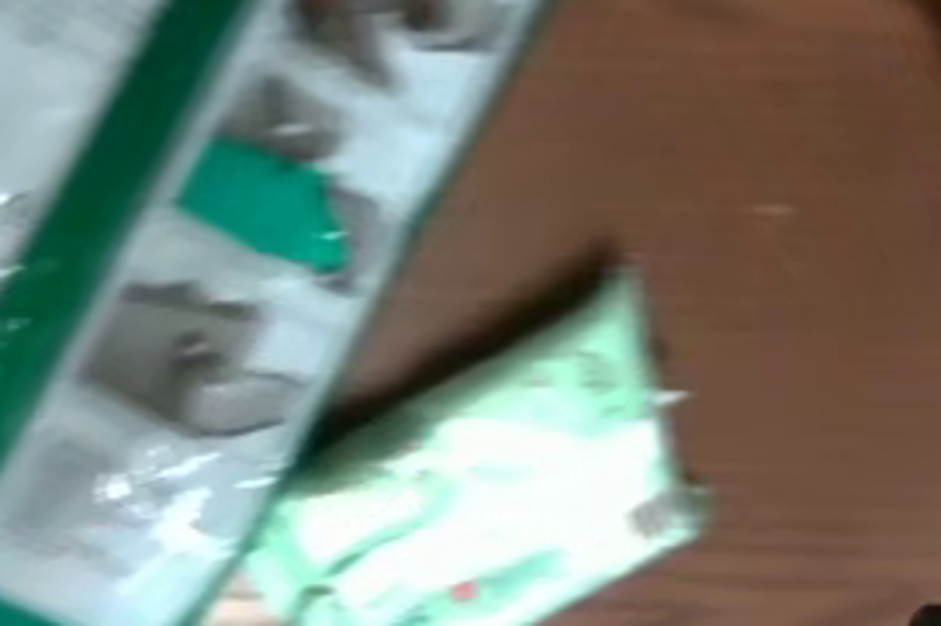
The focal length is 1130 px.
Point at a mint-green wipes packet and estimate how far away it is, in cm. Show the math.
Location: (503, 496)
Opposite edges: (289, 618), (664, 402)
Size in the image = sqrt((664 - 289)**2 + (618 - 402)**2) = 433 px
Physical size ~ 11.6 cm
Depth = focal length * physical size / size in the image = 1130 * 11.6 / 433 = 30.3 cm
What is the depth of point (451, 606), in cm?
30.5
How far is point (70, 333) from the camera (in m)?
0.268
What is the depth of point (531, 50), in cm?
30.1
